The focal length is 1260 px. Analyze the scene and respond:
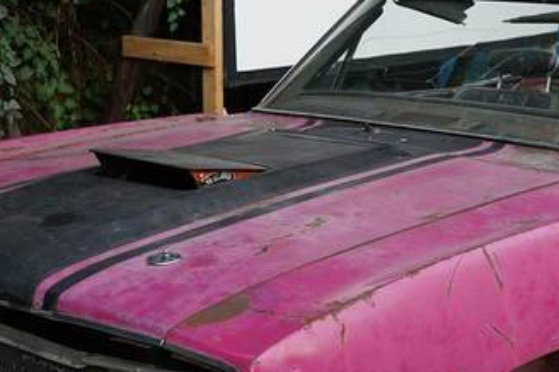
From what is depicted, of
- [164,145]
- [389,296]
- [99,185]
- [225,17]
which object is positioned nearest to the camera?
[389,296]

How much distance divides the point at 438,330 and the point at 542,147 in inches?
50.0

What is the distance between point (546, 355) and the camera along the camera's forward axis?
295 cm

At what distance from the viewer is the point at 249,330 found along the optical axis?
2.38 metres

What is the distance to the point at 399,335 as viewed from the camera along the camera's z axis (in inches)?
99.2

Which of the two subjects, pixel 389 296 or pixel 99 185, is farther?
pixel 99 185

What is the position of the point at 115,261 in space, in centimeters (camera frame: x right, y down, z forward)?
(-35, 16, 274)

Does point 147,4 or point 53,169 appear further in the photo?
point 147,4

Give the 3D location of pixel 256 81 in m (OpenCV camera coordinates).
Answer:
(-0.11, -0.51, 6.23)

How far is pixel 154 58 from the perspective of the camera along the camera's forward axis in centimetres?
633

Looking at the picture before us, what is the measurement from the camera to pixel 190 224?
2.99 meters

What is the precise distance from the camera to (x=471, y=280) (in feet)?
8.87

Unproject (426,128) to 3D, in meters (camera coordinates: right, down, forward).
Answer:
(0.46, -0.18, 3.94)

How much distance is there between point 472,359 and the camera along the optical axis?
2.66 m

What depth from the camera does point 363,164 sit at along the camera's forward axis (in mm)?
3548

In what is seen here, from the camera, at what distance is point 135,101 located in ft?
21.9

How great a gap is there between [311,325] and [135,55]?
4.18 meters

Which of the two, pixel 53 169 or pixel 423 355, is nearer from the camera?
pixel 423 355

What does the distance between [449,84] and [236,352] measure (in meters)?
2.07

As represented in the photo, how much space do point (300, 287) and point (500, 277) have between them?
0.50 m

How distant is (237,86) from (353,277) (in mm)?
3686

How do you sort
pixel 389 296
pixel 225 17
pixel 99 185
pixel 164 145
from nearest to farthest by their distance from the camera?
pixel 389 296, pixel 99 185, pixel 164 145, pixel 225 17

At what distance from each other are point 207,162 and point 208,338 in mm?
1098
